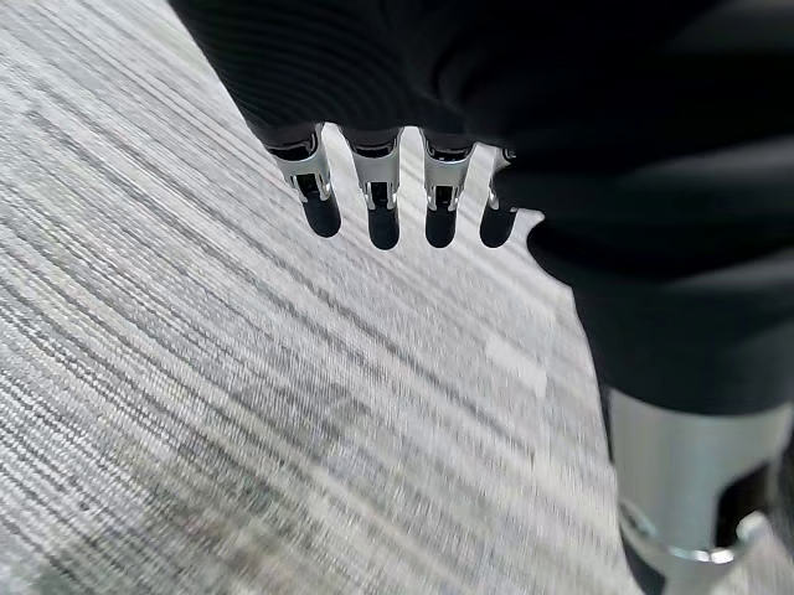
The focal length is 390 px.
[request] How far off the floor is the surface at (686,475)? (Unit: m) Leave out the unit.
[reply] 0.220
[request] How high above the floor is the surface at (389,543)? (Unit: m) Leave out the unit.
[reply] 0.000
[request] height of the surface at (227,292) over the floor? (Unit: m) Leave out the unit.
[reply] 0.000
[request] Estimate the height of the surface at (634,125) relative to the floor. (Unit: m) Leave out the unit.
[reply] 0.256
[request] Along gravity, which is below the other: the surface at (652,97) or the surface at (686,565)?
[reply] surface at (686,565)
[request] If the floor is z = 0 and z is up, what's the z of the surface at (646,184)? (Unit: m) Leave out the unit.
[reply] 0.252
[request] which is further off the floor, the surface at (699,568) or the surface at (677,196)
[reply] surface at (677,196)
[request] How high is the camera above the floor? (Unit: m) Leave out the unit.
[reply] 0.263
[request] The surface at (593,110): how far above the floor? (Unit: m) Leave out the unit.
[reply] 0.254
